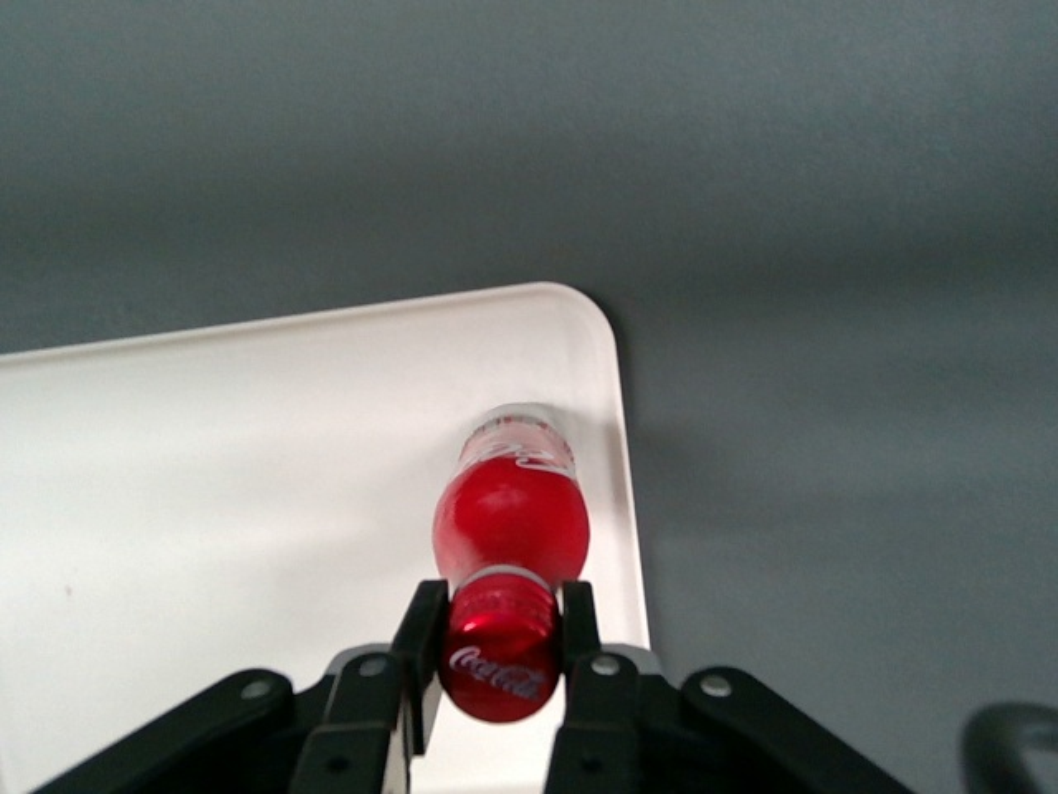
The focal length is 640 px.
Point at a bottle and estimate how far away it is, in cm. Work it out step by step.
Pixel: (513, 513)
Opposite edges: (437, 564), (582, 564)
Size in pixels = 582 - 437 = 145 px
Actual size ≈ 4.0 cm
Distance = focal length × actual size / size in pixels = 640 × 4.0 / 145 = 17.7 cm
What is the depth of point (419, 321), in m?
0.315
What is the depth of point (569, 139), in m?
0.307
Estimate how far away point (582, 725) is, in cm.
8.8
